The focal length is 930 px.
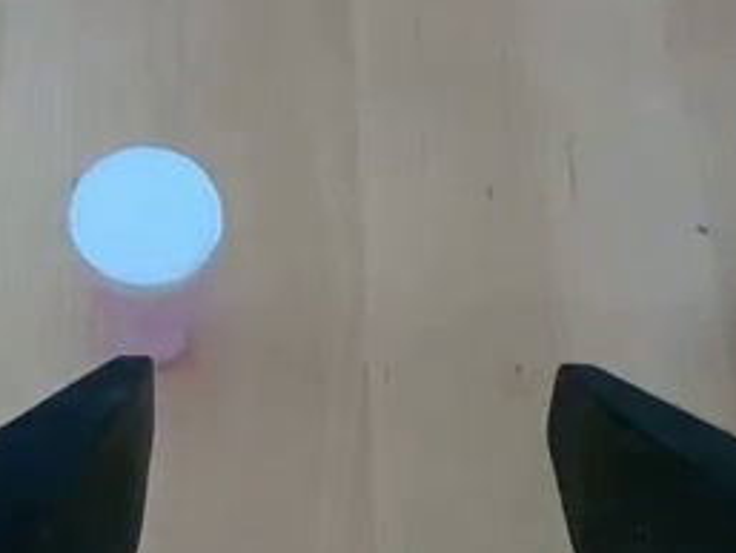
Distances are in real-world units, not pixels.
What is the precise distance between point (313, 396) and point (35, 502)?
15.0 cm

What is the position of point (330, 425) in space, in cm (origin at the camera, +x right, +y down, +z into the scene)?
(-0.9, 3.4, 21.6)

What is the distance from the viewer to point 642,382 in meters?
0.238

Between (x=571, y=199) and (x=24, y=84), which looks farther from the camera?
(x=571, y=199)

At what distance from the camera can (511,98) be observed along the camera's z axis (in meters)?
0.261

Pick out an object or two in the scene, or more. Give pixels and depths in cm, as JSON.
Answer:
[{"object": "small pink medicine bottle", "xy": [144, 242], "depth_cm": 15.5}]

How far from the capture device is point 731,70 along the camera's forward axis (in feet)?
0.926

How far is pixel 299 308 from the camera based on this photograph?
0.224m

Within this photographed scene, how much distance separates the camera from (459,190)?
9.71 inches

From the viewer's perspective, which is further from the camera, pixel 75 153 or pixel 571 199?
pixel 571 199

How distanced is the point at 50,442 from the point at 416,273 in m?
0.162

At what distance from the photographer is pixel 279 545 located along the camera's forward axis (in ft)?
0.669

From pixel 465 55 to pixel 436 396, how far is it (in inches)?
3.89

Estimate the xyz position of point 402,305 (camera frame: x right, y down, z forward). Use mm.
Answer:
(8, 7, 231)

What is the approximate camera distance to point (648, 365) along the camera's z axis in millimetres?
241

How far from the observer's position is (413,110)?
0.252 meters

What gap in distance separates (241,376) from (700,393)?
115 millimetres

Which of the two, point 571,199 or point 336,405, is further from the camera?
point 571,199
